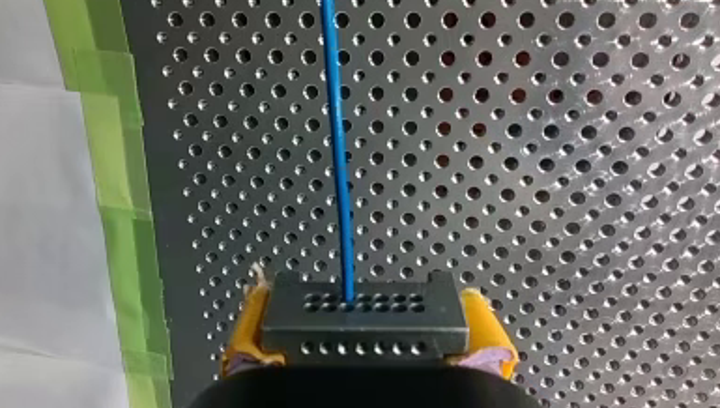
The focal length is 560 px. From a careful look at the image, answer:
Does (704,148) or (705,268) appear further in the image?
(705,268)

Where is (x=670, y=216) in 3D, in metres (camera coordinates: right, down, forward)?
(0.183, 0.007, 0.334)

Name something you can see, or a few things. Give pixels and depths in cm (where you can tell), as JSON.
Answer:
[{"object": "perforated bench", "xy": [563, 174], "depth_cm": 33.5}, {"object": "black connector", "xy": [369, 339]}]

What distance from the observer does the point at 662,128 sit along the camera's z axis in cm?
31.5

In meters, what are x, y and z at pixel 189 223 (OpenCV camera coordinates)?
(-0.119, 0.014, 0.394)

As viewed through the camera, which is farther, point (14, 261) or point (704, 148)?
point (14, 261)

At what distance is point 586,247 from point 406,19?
176mm

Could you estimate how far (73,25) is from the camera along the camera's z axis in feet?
1.150

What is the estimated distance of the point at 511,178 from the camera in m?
0.341

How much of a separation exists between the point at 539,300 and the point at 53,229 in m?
0.355

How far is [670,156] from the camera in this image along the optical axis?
32.1cm

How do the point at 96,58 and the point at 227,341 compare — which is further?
the point at 227,341

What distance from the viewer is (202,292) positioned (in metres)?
0.420

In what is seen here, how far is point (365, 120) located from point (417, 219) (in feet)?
0.238

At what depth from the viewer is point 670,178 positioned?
32.6 cm

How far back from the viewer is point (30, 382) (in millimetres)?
503

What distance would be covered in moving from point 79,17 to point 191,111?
0.085 meters

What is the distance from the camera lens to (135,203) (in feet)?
1.297
